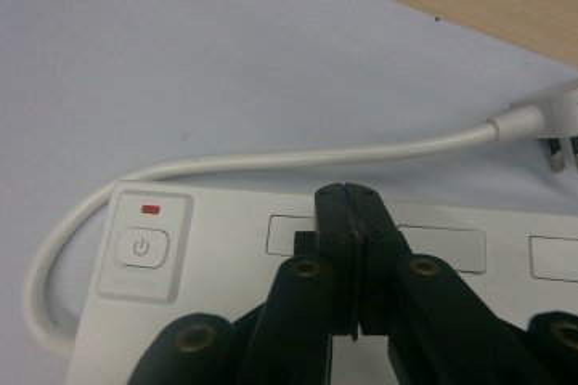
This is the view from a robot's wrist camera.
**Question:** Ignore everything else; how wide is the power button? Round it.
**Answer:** Probably around 0.02 m.

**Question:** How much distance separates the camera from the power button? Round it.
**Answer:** About 0.12 m from the camera.

